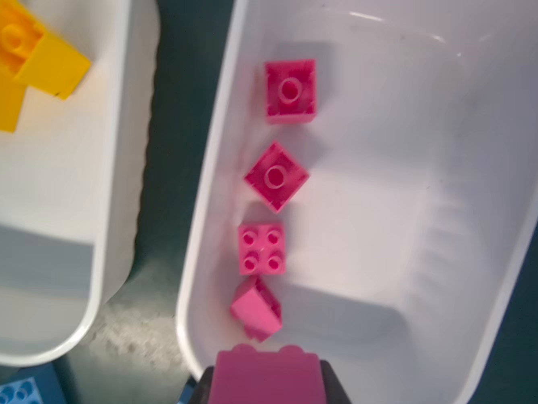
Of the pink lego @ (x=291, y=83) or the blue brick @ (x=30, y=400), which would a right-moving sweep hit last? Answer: The pink lego
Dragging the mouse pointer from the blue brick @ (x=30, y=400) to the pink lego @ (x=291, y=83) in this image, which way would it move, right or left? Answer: Right
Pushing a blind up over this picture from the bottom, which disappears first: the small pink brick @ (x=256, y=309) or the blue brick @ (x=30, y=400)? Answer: The blue brick
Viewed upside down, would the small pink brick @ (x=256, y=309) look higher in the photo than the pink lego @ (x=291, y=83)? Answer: Yes
